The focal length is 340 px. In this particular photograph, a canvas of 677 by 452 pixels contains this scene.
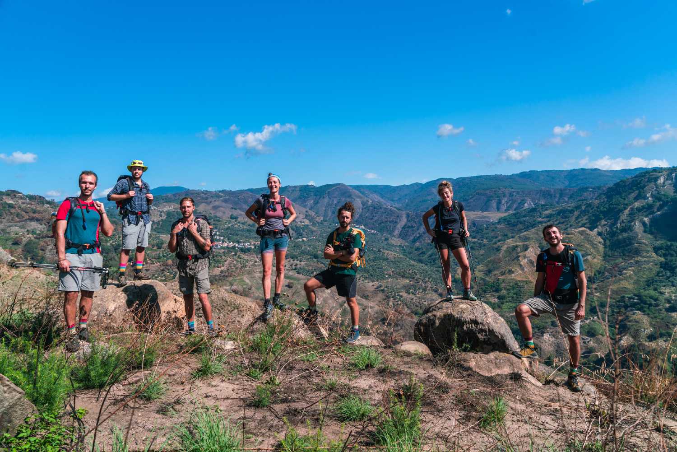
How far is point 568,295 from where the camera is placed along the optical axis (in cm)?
548

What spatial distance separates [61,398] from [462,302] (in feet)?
21.3

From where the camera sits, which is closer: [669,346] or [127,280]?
[669,346]

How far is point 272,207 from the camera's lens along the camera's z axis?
6.45 metres

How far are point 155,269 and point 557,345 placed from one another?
78.8 m

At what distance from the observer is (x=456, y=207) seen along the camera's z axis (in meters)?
6.68

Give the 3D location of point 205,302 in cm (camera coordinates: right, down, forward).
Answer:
(-226, 130, 583)

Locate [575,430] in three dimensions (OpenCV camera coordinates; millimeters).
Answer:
(2256, 1940, 3271)

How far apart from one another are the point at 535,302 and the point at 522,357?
49.2 inches

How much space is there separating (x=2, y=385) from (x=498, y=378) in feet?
18.3

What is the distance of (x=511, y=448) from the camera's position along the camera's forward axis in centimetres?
281

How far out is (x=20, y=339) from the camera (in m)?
4.02

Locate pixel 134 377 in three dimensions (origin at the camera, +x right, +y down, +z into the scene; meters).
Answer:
(-2.41, 1.79, 4.06)

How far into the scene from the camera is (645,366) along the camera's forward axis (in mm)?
4914

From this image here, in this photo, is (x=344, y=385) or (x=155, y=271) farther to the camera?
(x=155, y=271)

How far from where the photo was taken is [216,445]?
8.72 ft

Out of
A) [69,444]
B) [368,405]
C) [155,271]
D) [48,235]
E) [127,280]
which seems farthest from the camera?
[48,235]

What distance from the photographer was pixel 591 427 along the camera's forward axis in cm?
283

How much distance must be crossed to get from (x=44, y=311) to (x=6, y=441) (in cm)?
316

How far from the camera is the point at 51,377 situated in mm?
3211

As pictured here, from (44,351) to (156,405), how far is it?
172cm

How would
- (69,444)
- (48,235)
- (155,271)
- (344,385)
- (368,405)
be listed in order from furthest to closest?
(48,235), (155,271), (344,385), (368,405), (69,444)

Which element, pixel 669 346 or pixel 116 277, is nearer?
pixel 669 346
